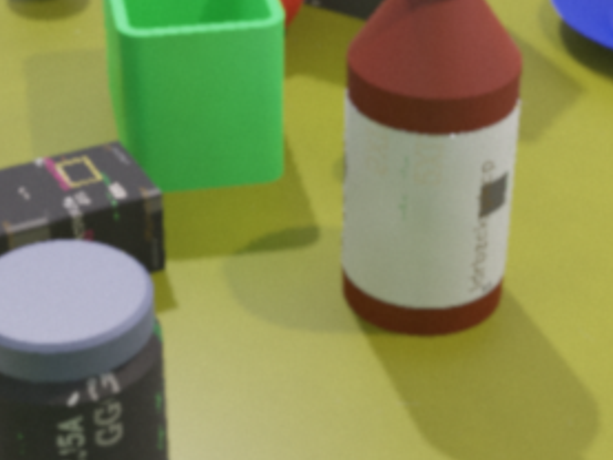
Estimate the distance that separates the jar located at x=71, y=414 and pixel x=406, y=275.
A. 19.9 cm B. 89.1 cm C. 188.3 cm D. 42.1 cm
A
As seen in the photo, which lies farther from the camera: the jar located at x=71, y=414 or pixel x=397, y=304?
A. pixel x=397, y=304 B. the jar located at x=71, y=414
A
Can you tell how far pixel x=406, y=275 is from the camera?
A. 218.7 cm B. 65.6 cm C. 119.8 cm D. 399.4 cm
B
Which is at less depth: pixel x=65, y=45 or pixel x=423, y=419?
A. pixel x=65, y=45 B. pixel x=423, y=419
B
How much distance separates the camera from pixel x=366, y=142?
A. 29.2 cm B. 63.5 cm
B
Camera distance of pixel x=587, y=184?
A. 77.0 cm B. 156.7 cm C. 649.0 cm D. 318.9 cm
A
Distance of pixel x=552, y=166 from the lens?
A. 78.3 cm B. 37.4 cm
A
